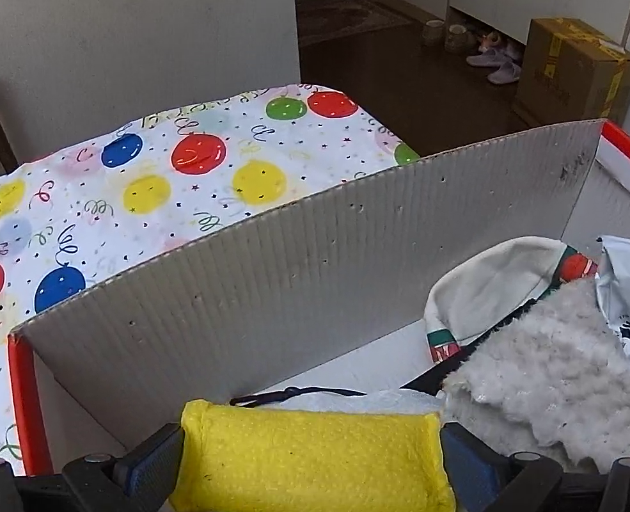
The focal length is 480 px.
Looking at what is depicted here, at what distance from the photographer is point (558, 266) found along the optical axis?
22.5 centimetres

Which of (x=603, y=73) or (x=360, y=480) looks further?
(x=603, y=73)

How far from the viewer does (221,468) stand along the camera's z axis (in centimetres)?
13.2

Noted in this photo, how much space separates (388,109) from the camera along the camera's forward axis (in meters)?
1.797

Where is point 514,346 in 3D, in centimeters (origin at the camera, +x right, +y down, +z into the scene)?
(6.2, 2.7, 13.8)

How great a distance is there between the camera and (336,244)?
188mm

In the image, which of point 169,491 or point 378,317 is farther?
point 378,317

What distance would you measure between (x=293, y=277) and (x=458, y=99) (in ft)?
6.216

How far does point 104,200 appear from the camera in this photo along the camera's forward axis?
0.336 meters

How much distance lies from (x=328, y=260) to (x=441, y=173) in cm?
5.8

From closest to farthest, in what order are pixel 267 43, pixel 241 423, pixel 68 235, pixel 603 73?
1. pixel 241 423
2. pixel 68 235
3. pixel 267 43
4. pixel 603 73

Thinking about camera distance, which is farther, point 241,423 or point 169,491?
point 241,423

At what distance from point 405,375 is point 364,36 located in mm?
2404

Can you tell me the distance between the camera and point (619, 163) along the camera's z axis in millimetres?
204

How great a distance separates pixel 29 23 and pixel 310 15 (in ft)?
6.575

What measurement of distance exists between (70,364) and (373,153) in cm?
27.2

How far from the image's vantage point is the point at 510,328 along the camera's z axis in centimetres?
14.5

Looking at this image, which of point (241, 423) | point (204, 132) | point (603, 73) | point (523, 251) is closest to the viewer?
point (241, 423)

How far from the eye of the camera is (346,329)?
229 millimetres

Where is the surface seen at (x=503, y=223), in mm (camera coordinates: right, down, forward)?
(94, -18, 228)

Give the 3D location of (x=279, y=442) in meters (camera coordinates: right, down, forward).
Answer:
(-0.011, 0.056, 0.137)

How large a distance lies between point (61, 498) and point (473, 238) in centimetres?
20.4

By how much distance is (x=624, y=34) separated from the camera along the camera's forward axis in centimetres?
136.7
